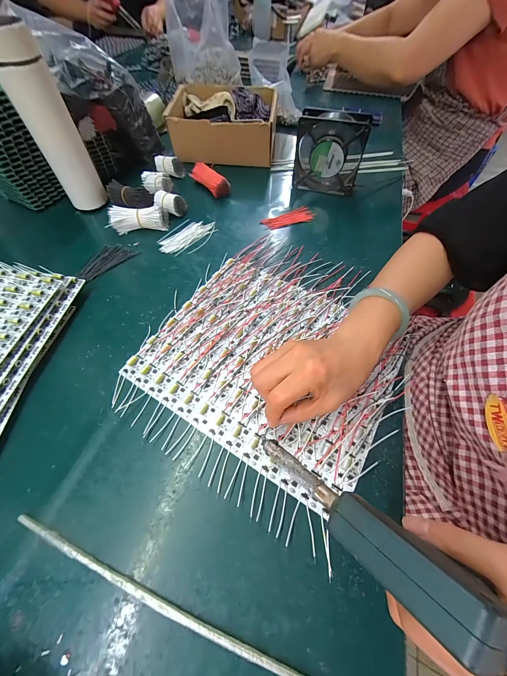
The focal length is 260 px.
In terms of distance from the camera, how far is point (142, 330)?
1.154 feet

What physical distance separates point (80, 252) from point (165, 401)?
365 mm

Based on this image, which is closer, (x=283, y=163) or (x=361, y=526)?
(x=361, y=526)

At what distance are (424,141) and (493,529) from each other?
1.063 m

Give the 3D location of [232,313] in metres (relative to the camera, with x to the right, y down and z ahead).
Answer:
(-0.030, -0.034, 0.359)

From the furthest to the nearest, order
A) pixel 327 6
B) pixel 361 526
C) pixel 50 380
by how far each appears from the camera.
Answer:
1. pixel 327 6
2. pixel 50 380
3. pixel 361 526

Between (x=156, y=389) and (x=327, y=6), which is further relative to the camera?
(x=327, y=6)

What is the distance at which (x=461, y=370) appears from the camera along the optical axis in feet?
0.764

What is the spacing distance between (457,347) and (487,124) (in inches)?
37.84

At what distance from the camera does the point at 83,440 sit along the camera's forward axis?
27.7 cm

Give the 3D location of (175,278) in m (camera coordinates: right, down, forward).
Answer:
(-0.121, -0.093, 0.403)

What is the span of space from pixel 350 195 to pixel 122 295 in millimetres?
460

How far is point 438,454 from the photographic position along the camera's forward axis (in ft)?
0.966

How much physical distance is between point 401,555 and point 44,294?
429 mm

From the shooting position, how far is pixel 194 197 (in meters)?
0.502

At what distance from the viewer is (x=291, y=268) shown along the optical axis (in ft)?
1.315

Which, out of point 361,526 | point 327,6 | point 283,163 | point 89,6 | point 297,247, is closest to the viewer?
point 361,526

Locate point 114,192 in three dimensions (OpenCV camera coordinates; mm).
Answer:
(-248, -259, 461)

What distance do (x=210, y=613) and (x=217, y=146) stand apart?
692 millimetres

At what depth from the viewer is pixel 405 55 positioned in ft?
2.049

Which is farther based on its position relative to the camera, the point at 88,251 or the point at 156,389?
the point at 88,251

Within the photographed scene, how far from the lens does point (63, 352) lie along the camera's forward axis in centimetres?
33.1

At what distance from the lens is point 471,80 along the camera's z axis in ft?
2.280
